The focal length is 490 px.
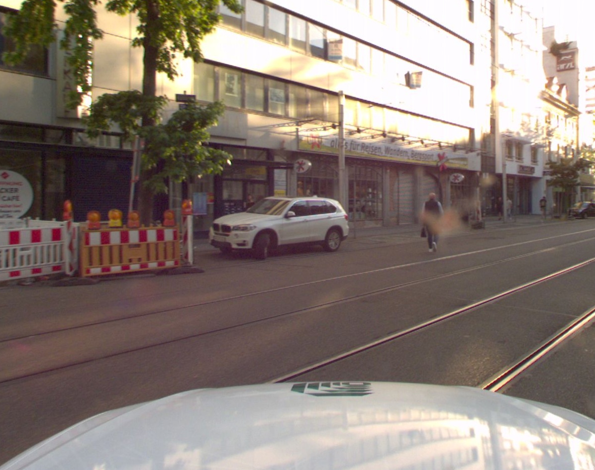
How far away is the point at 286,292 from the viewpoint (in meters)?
8.62

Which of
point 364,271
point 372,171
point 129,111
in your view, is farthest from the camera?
point 372,171

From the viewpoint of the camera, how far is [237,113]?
62.5 feet

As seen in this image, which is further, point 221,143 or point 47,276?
point 221,143

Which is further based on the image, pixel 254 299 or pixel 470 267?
pixel 470 267

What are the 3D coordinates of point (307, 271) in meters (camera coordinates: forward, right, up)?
(11.64, 0.28, -0.83)

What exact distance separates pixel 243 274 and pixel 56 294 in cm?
381

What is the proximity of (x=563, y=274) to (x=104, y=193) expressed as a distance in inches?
528

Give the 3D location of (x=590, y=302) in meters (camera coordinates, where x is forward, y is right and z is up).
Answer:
(7.42, 4.57, -1.03)

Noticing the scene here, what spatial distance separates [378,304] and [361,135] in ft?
59.9

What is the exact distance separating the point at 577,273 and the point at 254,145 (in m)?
12.9

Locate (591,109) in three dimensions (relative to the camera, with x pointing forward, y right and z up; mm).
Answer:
(53830, 34322, 14336)

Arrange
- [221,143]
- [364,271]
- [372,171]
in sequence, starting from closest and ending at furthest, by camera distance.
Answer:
[364,271] < [221,143] < [372,171]

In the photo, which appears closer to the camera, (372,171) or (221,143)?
(221,143)

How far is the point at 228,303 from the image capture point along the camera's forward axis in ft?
25.8

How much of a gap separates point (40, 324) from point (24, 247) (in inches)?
145

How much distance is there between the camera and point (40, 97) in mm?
14020

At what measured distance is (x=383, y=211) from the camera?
27.2m

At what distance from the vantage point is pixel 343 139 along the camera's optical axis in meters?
19.4

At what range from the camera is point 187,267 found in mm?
11981

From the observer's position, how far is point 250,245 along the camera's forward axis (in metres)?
13.4

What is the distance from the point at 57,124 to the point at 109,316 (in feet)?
30.9

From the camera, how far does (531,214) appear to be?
45.9 meters
